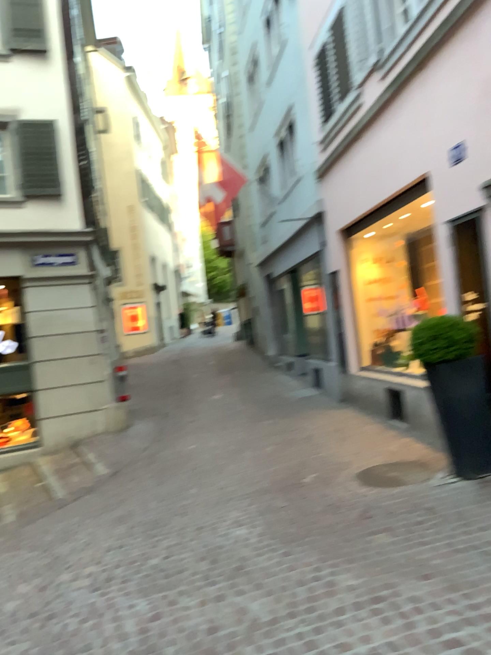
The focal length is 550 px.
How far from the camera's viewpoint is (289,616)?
288 cm

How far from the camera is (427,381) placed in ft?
15.3

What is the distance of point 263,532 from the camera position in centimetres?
408

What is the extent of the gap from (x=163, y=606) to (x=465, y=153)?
384 centimetres

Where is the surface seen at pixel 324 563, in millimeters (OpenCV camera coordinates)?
(498, 1502, 3398)

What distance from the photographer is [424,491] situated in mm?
4387

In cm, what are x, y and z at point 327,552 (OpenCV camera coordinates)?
(54, 150, 354)

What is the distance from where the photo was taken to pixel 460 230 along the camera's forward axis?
4.54 metres

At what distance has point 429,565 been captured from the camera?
3137 mm

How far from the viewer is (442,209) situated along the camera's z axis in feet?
14.9

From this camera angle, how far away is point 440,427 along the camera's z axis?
4.62 meters

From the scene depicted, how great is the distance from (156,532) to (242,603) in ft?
5.29

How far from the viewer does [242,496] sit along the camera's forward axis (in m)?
4.95

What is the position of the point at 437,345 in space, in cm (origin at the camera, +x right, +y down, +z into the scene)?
(159, 21, 452)

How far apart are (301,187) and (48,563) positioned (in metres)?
3.60
